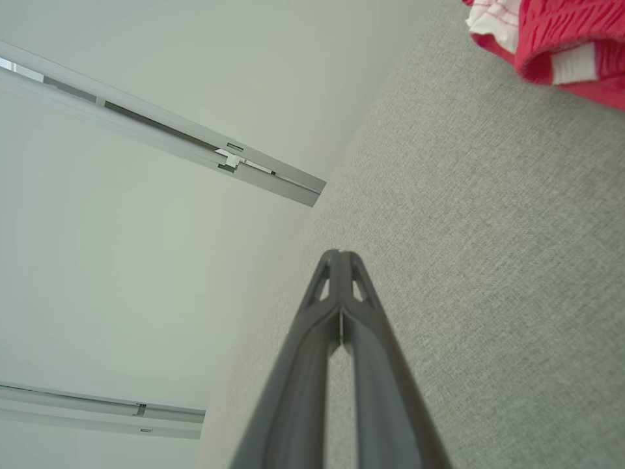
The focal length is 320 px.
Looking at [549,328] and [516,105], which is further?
[516,105]

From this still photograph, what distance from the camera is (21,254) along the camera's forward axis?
61.8 cm

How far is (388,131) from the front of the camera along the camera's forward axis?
30.9 cm

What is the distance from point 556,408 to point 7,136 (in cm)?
74.2

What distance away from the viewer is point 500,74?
7.55 inches

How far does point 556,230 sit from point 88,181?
662 mm

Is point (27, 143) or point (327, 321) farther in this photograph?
point (27, 143)

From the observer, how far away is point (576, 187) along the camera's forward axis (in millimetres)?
131

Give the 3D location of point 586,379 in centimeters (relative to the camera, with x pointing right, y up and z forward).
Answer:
(10.1, -5.4, 11.1)

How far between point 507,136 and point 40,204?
0.707 metres

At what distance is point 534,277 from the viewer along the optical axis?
0.137 metres

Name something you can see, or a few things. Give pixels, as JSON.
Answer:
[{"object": "white label", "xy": [575, 63]}]

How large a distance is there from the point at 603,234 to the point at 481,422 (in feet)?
0.319

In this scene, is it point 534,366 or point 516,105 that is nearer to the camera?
point 534,366

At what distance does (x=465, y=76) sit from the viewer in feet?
0.735

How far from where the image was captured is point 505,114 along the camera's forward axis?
178 millimetres

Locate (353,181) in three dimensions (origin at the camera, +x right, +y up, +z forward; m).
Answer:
(0.045, 0.057, 0.346)

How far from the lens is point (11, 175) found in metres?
0.548
